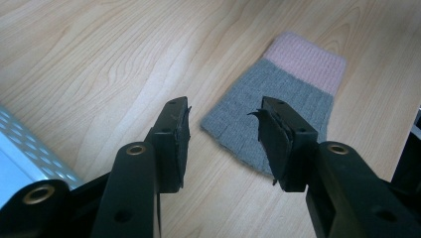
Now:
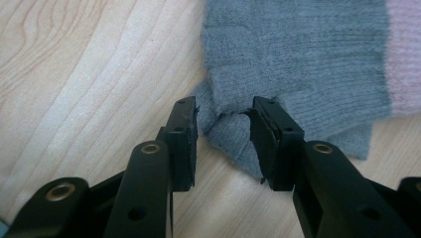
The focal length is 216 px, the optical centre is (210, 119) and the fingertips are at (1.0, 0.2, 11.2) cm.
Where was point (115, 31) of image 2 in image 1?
[161, 77]
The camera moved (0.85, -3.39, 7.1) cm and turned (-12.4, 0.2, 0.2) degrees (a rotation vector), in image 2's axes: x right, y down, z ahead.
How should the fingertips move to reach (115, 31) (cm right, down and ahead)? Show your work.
In image 1: (161, 77)
Lens distortion: small
Corrected for the turn = (161, 77) rotated by (12.4, -0.2, -0.2) degrees = (157, 26)
Parallax in x = 157 − 115 = 42 px
Pixels from centre = 157 − 210 = -53 px
Depth = (focal length × move right − pixels from centre × move ahead) / parallax = (216 × 0.85 − (-53) × 7.1) / 42 = (183.6 − (-376.3)) / 42 = 559.9 / 42 = 13.3 cm
Right of the camera = (x − centre x) × depth / focal length = (115 − 210) × 13.3 / 216 = -5.8 cm
Down from the camera = (y − centre y) × depth / focal length = (31 − 119) × 13.3 / 216 = -5.4 cm
From the fingertips = (right, down, depth) − fingertips = (-5.8, -5.4, 13.3) − (1.0, 0.2, 11.2) = (-6.8, -5.6, 2.1) cm
Between the fingers? no
